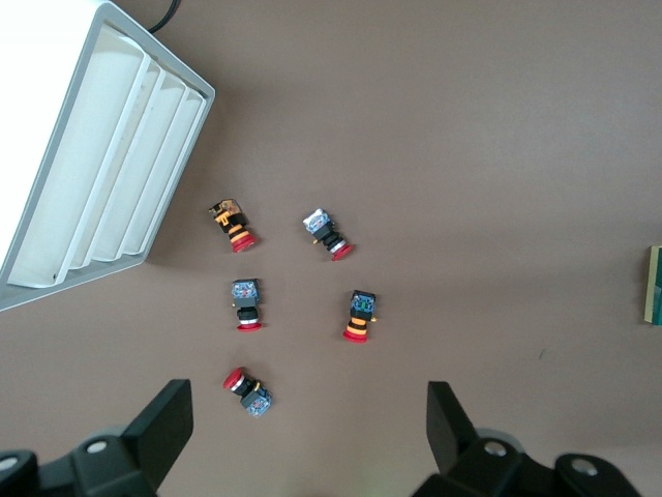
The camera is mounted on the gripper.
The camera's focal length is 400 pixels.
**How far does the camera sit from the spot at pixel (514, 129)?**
roughly 23.4 inches

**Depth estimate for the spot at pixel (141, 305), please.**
roughly 25.2 inches

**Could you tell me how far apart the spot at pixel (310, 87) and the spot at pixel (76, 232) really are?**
roughly 14.5 inches

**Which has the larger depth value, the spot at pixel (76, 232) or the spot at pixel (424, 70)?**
the spot at pixel (424, 70)

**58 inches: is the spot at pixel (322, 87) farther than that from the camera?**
no

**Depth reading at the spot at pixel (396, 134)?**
roughly 23.5 inches

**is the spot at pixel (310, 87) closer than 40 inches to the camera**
yes

